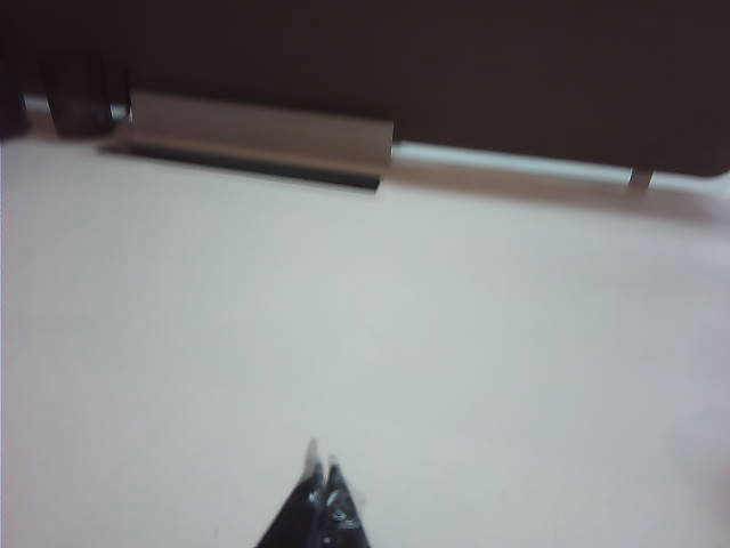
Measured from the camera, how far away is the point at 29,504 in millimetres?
248

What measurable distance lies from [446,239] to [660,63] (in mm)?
336

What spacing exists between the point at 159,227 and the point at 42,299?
0.13 meters

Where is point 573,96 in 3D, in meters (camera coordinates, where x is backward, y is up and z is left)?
(-0.631, 0.213, -0.244)

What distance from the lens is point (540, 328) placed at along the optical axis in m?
0.40

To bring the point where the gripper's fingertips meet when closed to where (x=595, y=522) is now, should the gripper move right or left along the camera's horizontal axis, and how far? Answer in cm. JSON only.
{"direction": "right", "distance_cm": 12.0}

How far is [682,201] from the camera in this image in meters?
0.64

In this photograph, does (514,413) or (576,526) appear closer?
(576,526)

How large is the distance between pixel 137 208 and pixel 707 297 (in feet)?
1.78

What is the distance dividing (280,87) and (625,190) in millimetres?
471

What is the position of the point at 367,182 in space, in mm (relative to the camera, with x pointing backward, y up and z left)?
(-634, 110, 5)

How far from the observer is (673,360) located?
372 millimetres

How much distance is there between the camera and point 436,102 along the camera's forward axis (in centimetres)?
66.7

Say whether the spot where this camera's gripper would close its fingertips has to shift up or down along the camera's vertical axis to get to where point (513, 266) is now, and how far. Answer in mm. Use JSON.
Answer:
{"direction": "up", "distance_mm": 42}

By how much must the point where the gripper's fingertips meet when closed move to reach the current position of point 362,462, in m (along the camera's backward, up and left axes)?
(-0.185, -0.066, -0.004)

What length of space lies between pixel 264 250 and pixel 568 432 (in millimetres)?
293

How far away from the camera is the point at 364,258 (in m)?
0.47

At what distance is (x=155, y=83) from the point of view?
0.73 m

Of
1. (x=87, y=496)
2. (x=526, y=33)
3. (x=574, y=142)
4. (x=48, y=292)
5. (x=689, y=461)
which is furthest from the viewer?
(x=574, y=142)

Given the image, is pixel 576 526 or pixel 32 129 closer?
pixel 576 526

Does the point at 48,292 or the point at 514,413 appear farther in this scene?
the point at 48,292

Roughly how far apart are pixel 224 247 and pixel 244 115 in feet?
0.95

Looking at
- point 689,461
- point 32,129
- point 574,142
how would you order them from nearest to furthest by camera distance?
1. point 689,461
2. point 574,142
3. point 32,129

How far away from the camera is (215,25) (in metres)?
0.68

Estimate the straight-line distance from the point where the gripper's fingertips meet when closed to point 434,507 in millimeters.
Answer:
187

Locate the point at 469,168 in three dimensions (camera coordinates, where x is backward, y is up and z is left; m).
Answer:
(-0.701, 0.140, -0.132)

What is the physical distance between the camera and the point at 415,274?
45.3 centimetres
